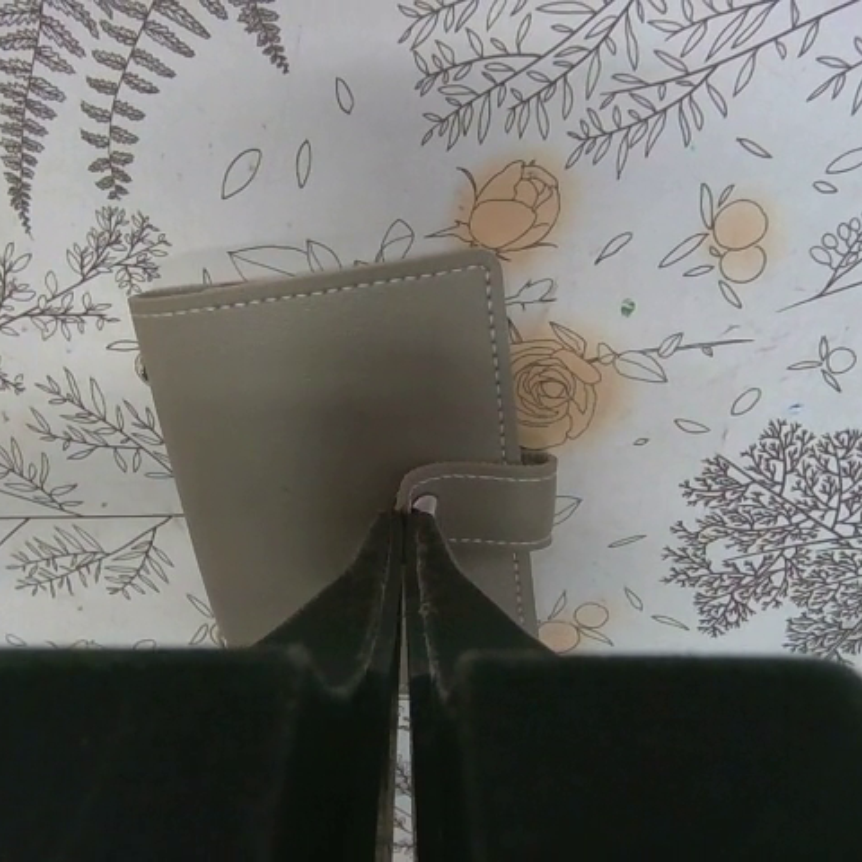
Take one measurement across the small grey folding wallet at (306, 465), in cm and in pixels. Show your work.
Actual span ≈ 8.0 cm
Endpoints: (176, 482), (515, 439)
Apparent span = √((515 - 176)² + (482 - 439)²) = 342 px
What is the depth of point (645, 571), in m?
0.171
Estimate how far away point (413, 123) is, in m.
0.136
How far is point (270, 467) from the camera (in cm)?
15.7
